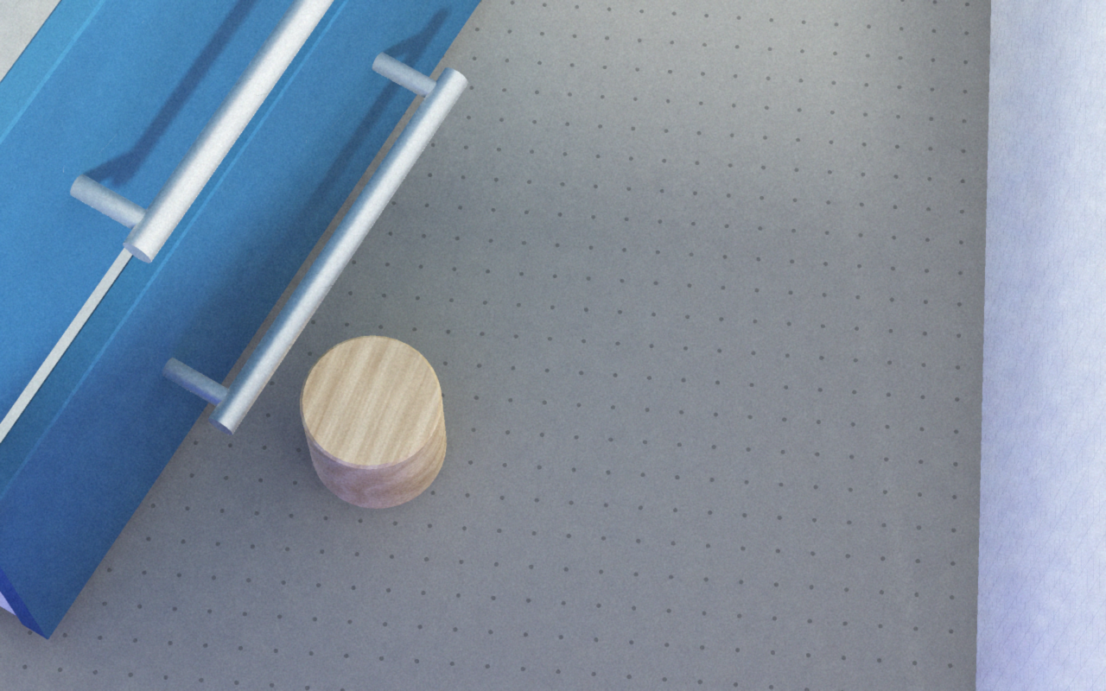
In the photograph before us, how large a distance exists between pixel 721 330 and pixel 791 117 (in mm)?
101

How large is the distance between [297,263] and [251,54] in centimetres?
15.5

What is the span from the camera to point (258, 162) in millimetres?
1030

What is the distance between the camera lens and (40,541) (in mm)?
1021

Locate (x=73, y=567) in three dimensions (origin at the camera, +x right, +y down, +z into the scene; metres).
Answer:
(-0.183, 0.085, 1.073)

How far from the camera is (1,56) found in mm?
1008

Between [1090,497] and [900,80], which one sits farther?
[900,80]

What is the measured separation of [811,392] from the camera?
113.7 cm

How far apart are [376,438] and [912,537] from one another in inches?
8.58

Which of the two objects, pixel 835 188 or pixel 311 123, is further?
pixel 835 188

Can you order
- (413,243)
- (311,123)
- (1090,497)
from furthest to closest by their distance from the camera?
(413,243) > (311,123) > (1090,497)

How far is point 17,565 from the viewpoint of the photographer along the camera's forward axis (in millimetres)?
1012

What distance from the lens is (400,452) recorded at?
1073mm

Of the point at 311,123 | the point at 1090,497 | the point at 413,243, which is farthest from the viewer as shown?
the point at 413,243

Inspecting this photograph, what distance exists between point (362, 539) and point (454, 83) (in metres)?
0.184

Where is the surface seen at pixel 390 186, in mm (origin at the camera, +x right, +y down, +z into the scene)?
(-62, -61, 1076)

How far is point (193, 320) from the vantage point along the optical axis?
1.054 m

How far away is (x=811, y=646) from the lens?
1.099m

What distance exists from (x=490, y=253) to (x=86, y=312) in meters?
0.166

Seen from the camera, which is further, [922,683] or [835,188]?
[835,188]

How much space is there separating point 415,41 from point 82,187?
253 mm

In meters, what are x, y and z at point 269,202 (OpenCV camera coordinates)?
(-0.108, -0.054, 1.065)

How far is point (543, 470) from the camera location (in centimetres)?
112.5
